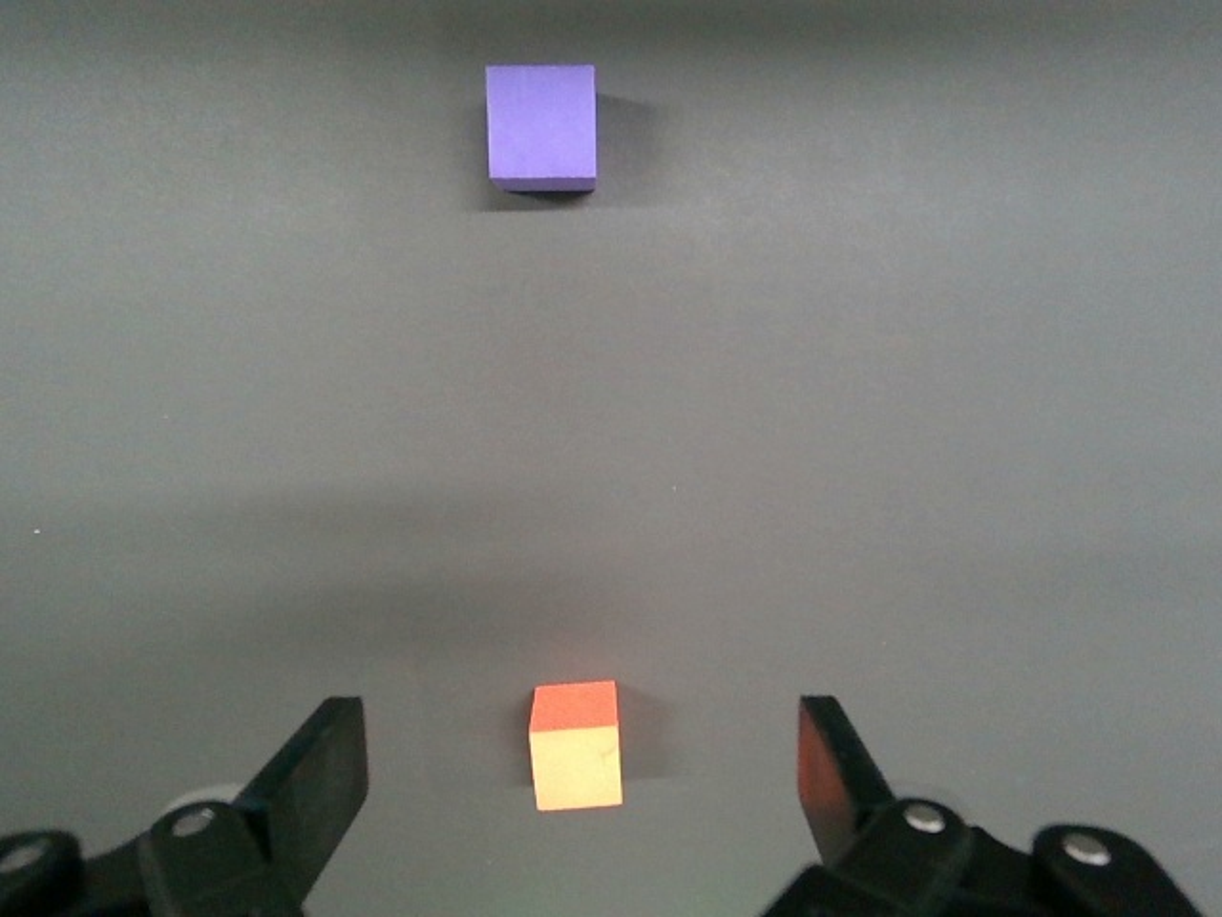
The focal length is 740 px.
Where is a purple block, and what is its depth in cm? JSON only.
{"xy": [543, 127], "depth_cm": 42.0}
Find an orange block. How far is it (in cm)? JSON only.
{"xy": [577, 746], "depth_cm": 51.0}
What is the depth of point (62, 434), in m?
0.505
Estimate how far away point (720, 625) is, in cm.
55.3
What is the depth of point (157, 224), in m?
0.478
